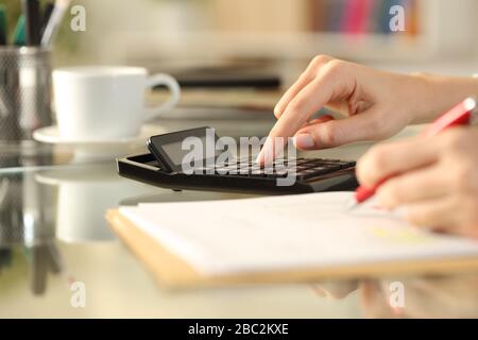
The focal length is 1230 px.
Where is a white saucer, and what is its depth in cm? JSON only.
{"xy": [99, 145], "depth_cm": 116.7}
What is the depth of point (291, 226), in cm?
84.1
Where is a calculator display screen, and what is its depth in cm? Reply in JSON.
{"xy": [182, 152], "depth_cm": 101.7}
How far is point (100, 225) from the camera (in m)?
0.91
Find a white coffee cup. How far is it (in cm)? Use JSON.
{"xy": [106, 101], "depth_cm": 122.2}
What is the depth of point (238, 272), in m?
0.76
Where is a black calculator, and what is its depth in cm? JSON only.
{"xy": [231, 167], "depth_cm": 99.7}
